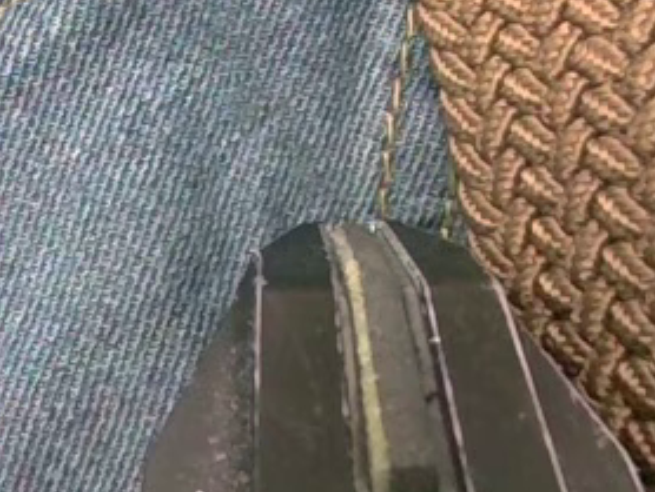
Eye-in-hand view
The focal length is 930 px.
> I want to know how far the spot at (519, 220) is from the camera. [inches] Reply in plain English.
About 3.5in.
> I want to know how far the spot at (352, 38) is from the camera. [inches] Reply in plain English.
About 3.9in.
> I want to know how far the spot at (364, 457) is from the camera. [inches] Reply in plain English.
About 2.4in.
